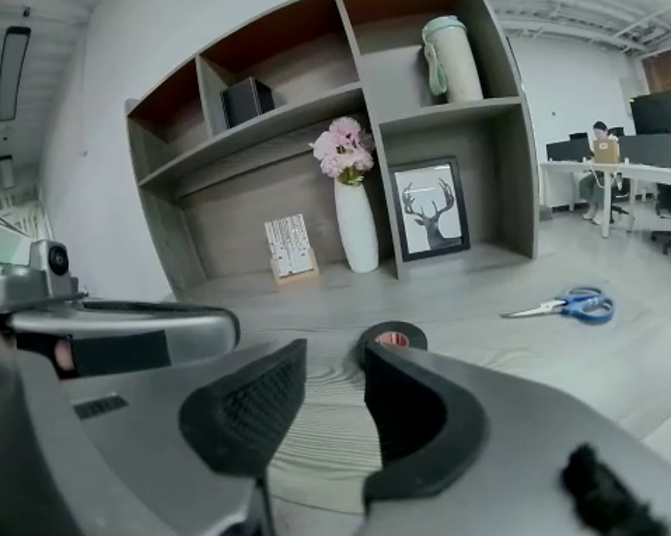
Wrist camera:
Estimate the camera's range to pixel <283, 291>. Roughly is fine.
Answer: 0.44m.
How far is the tape roll at <398, 335> from me, looking through this camera? Roughly is fine.
Answer: 0.23m.
What is the depth separation between pixel <320, 294> and pixel <215, 263>, the farther of the two? Roughly is fine.
Answer: 0.22m.
Judge whether pixel <464, 265> lies more than 0.63m away from the camera.
Answer: Nope.
Give me the depth of pixel <327, 385>. Roughly is fine.
Answer: 0.21m.
